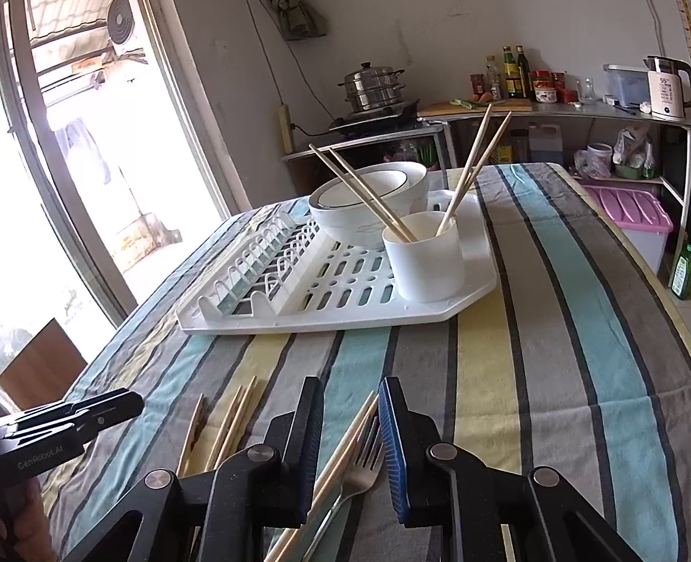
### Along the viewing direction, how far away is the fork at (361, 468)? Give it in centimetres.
19.1 cm.

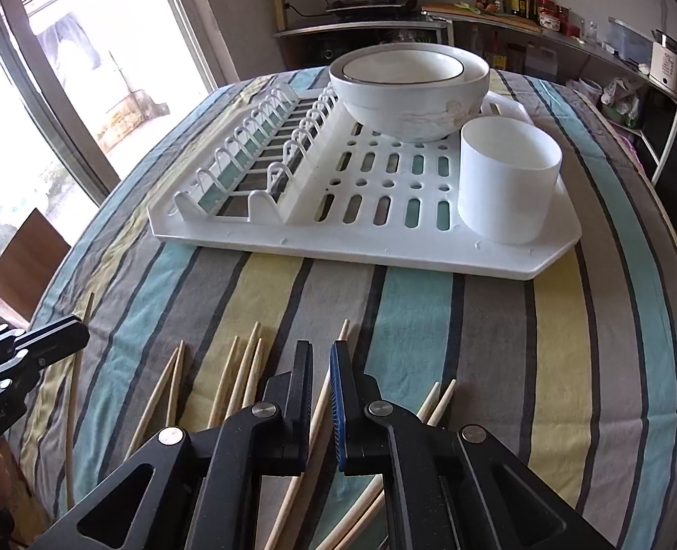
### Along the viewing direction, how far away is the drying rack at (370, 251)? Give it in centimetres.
18.9 cm.

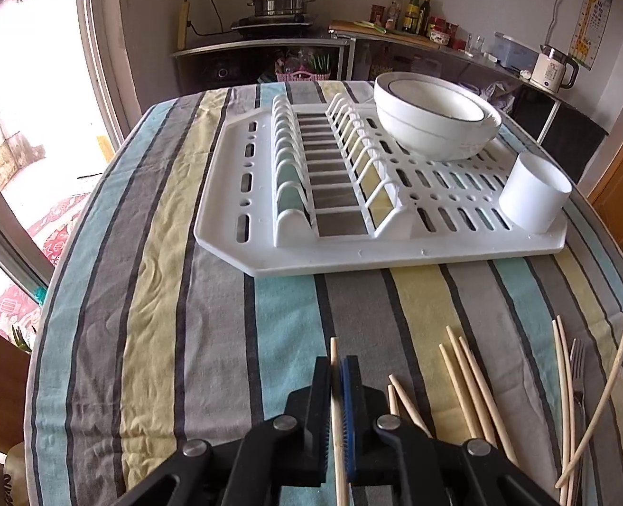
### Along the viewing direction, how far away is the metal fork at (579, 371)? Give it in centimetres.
15.6 cm.

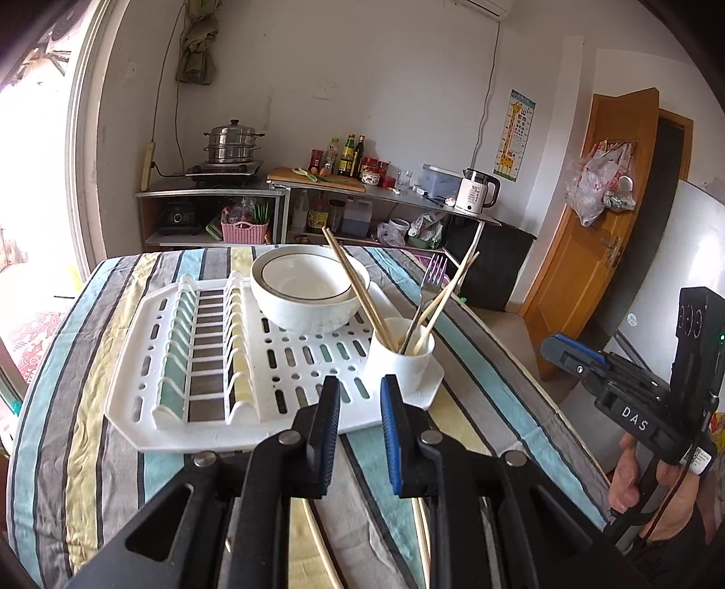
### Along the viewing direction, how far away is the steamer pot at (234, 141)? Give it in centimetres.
101.1 cm.

